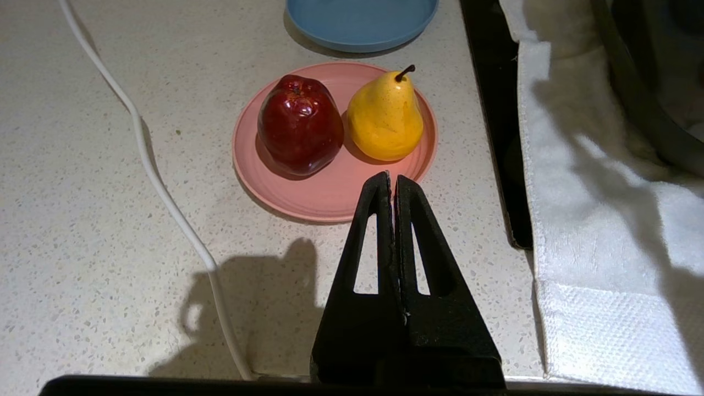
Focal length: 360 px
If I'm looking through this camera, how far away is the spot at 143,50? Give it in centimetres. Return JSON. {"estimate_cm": 45.0}
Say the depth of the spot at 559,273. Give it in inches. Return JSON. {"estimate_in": 11.0}
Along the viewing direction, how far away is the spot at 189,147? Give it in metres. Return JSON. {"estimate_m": 0.368}
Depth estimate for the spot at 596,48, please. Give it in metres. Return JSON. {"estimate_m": 0.400}
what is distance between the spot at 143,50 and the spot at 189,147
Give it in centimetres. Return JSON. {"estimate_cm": 18.5}
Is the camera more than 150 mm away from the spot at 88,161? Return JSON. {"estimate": true}
